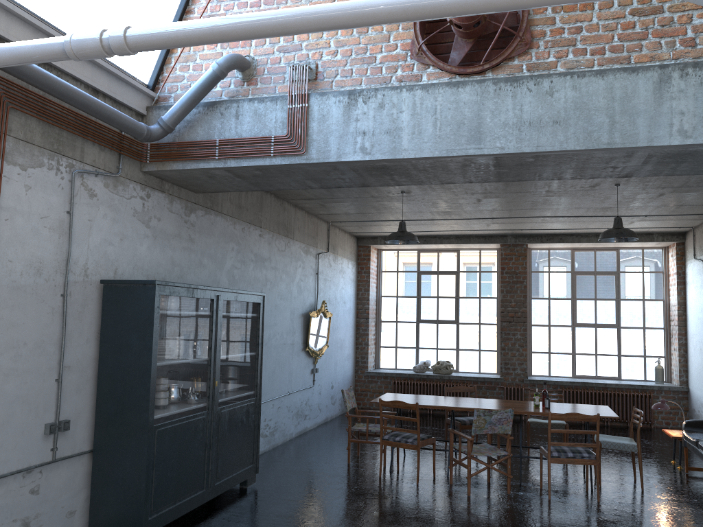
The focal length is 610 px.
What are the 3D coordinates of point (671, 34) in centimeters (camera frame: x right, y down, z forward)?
(262, -187, 497)

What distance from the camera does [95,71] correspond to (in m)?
5.44

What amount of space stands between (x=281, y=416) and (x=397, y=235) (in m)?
3.46

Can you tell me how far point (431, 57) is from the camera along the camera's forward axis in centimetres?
545

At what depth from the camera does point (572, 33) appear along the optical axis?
5.19 meters

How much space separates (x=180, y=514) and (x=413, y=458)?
4.01 meters

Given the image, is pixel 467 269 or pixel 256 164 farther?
pixel 467 269

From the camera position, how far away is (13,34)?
4558 mm

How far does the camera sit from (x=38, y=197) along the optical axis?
4832 millimetres

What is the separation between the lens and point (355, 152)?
5507mm

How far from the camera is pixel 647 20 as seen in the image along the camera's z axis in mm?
5032

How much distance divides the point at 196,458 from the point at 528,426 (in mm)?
5125

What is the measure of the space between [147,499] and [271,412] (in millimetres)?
4080

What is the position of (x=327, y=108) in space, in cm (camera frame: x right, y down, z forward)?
(-23, -143, 563)

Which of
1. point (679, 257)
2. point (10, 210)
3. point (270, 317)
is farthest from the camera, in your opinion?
point (679, 257)

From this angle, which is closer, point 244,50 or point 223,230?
point 244,50

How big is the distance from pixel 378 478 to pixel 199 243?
3.68 m

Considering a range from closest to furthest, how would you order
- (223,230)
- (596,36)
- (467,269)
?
(596,36), (223,230), (467,269)

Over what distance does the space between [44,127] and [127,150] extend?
3.29 feet

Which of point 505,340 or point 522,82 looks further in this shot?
point 505,340

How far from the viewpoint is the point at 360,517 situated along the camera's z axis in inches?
242

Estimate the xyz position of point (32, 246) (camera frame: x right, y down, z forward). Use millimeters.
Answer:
(-2499, -137, 4770)

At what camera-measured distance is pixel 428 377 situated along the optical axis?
13.3 m
